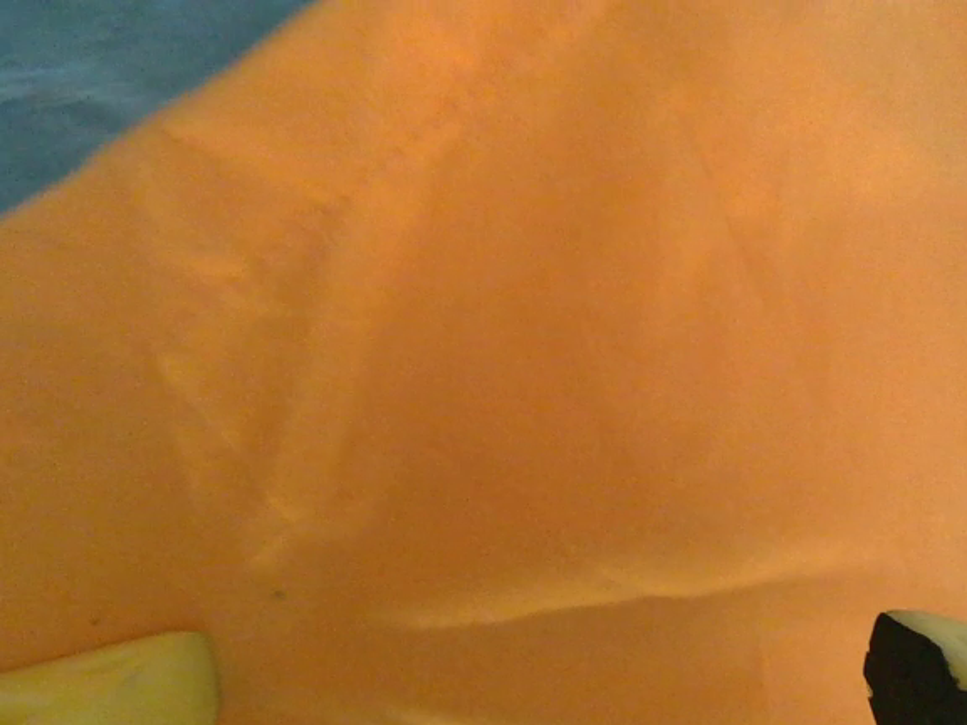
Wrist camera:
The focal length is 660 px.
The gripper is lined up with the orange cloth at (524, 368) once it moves 0.003 m to the left and 0.027 m up.
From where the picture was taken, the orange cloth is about 0.117 m away.
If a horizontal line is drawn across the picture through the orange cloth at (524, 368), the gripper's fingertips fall below it.
